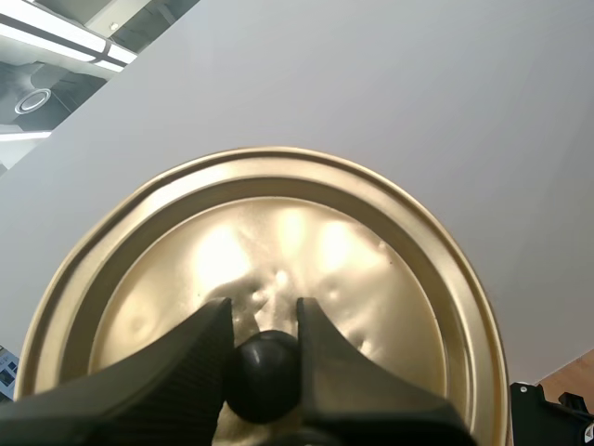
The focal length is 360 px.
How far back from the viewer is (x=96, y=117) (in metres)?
0.439

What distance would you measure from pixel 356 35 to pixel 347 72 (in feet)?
0.145

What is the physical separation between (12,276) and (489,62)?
692 mm

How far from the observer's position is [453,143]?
488 millimetres

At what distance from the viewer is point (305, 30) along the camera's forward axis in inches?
17.09

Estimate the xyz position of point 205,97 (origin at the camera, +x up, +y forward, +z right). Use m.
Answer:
(0.155, 0.445, -0.121)

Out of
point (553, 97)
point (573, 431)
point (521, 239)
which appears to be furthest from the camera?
point (521, 239)

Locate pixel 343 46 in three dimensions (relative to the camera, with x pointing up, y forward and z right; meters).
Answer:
(0.216, 0.442, 0.050)

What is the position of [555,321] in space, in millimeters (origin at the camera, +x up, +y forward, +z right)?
(-164, 588, 415)

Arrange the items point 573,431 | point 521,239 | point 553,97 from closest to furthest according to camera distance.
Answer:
point 573,431
point 553,97
point 521,239

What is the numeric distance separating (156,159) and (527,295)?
589mm

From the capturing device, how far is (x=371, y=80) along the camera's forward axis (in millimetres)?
456

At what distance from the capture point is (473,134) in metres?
0.487

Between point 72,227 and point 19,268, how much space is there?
0.096 meters

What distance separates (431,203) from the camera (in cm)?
50.9

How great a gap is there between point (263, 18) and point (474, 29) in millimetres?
264

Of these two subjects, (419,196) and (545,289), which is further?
(545,289)

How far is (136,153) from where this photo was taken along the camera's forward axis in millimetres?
456

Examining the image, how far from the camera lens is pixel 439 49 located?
0.452 meters

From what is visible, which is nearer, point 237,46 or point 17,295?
point 237,46

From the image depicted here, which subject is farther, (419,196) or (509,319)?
(509,319)

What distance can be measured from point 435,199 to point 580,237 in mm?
245

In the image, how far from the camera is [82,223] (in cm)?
47.2
